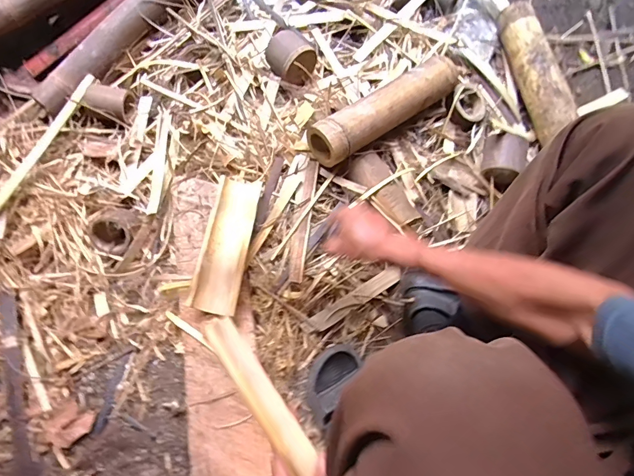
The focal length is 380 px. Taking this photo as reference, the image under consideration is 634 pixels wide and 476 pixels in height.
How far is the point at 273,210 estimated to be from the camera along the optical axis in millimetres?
687

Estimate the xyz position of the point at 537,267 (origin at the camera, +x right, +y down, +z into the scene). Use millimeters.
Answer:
(223, 30, 388)

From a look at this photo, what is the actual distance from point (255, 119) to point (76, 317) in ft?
1.58

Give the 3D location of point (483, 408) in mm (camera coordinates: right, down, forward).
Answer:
(65, 67, 152)

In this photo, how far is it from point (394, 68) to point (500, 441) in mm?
815

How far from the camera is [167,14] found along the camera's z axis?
33.02 inches

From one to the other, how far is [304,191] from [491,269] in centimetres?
36.9

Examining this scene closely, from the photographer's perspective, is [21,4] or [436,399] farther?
[21,4]

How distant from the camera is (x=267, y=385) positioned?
35.9 centimetres

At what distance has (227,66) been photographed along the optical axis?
0.79 meters

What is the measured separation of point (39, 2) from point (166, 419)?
2.803 feet

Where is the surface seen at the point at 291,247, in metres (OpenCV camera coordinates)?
(-0.046, 0.017, 0.672)

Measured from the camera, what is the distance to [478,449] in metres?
0.14

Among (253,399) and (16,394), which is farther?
(16,394)

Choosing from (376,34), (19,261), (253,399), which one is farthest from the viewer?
(376,34)

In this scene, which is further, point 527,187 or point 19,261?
point 19,261

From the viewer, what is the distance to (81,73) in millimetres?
787

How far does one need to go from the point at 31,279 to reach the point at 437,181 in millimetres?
799

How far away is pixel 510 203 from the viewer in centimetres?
47.0

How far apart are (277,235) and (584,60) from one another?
2.712 ft

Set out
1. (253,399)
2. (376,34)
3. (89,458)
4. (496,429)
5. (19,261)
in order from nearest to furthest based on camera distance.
(496,429)
(253,399)
(89,458)
(19,261)
(376,34)

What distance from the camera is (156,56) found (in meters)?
0.85

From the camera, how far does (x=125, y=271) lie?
69.3 centimetres
